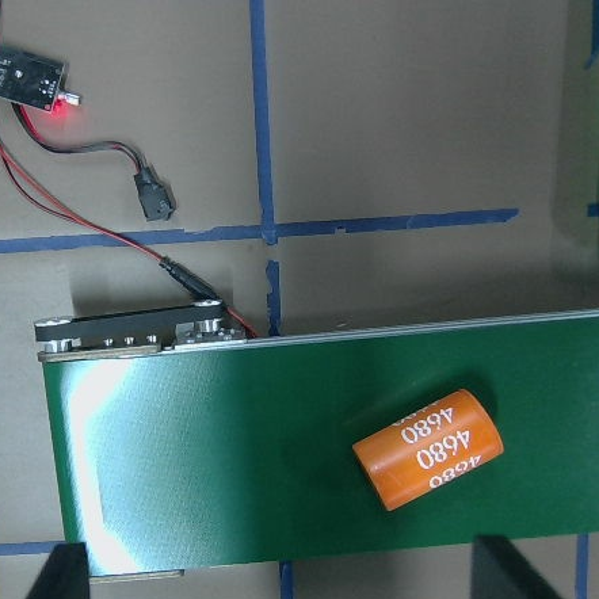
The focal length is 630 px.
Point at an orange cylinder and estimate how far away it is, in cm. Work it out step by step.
Location: (449, 437)
Edges: (370, 479), (488, 417)
Apparent span = sqrt((488 - 370)^2 + (479 - 417)^2) = 133 px
Actual span: about 8.5 cm
Depth = focal length * actual span / apparent span = 630 * 8.5 / 133 = 40.3 cm
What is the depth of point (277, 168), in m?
0.462
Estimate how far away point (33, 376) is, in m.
0.484
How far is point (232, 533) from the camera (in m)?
0.426
